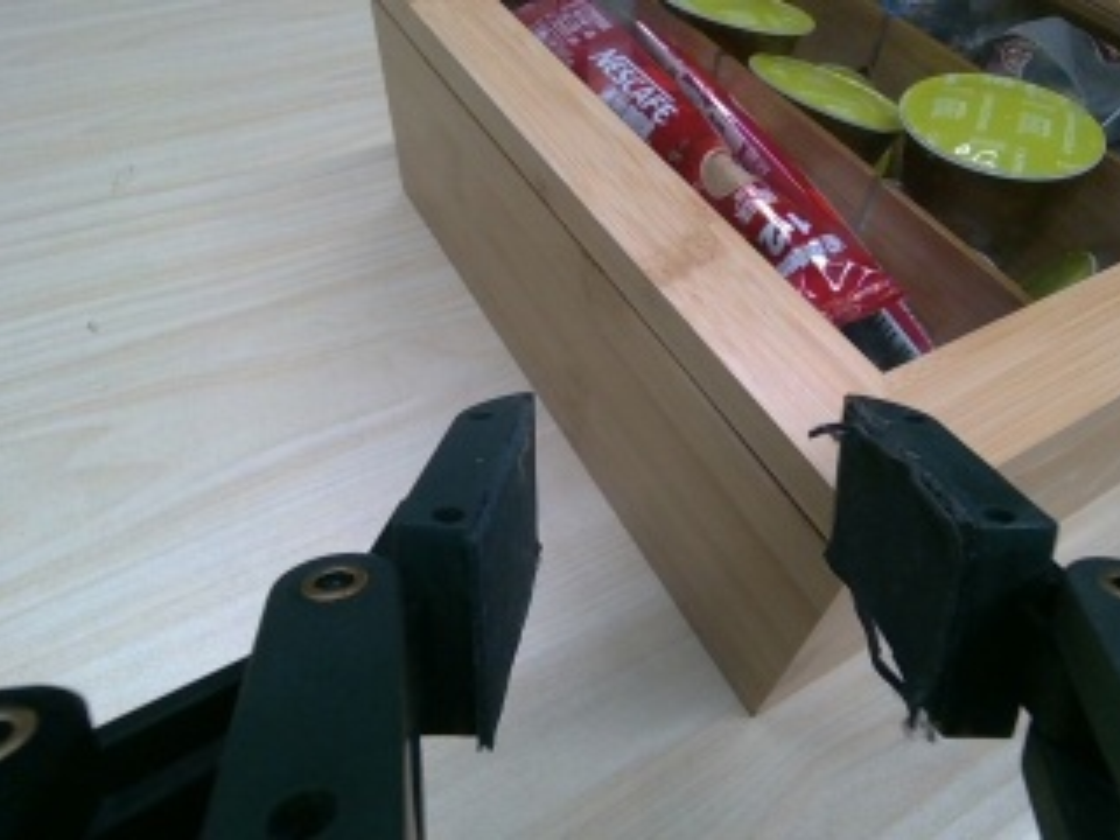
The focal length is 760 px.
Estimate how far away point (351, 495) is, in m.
0.209
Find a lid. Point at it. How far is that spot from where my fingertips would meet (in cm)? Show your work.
Where the fingertips would meet: at (691, 470), depth ≈ 11.4 cm
Lid: at (995, 124), depth ≈ 19.9 cm
Forward = object depth − fingertip depth = 19.9 − 11.4 = 8.5 cm
Right of the fingertips ≈ 8.8 cm
Down from the fingertips ≈ -8.6 cm
Straight-line distance = √(forward² + right² + down²) = √(8.5² + 8.8² + (-8.6)²) = 15.0 cm
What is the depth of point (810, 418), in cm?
12.4
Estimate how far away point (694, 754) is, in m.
0.174
